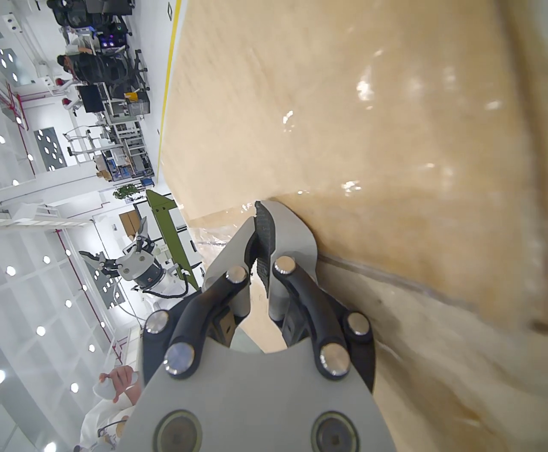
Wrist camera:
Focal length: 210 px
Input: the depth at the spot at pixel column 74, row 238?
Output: 5.58 m, roughly.
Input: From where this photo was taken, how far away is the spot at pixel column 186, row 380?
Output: 0.05 m, roughly.
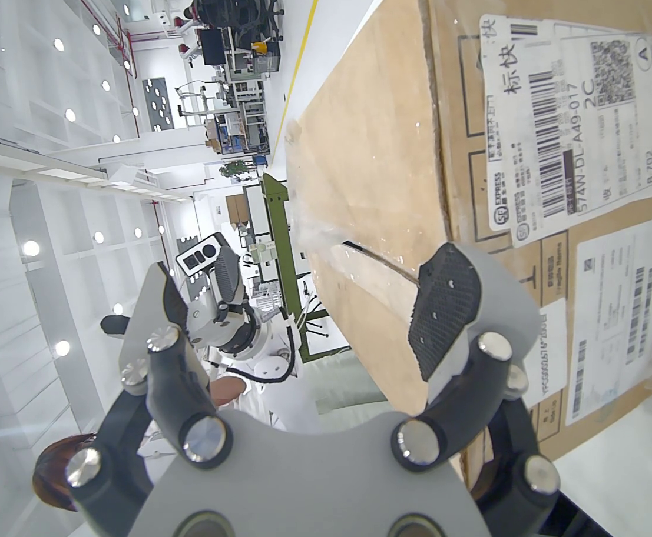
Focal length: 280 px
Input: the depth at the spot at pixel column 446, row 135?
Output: 0.09 m, roughly.
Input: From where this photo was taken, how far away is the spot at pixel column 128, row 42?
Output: 5.19 m, roughly.
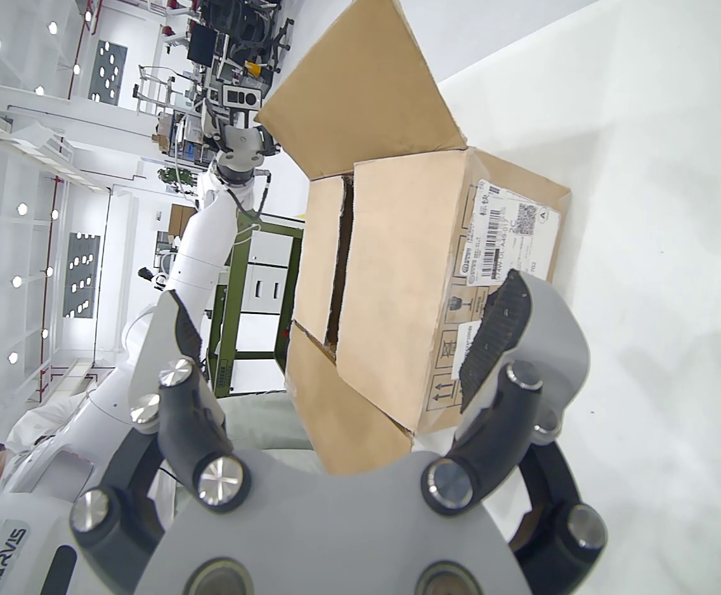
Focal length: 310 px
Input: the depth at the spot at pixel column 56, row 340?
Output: 5.44 m, roughly.
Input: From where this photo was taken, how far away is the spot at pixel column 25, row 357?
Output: 5.03 m, roughly.
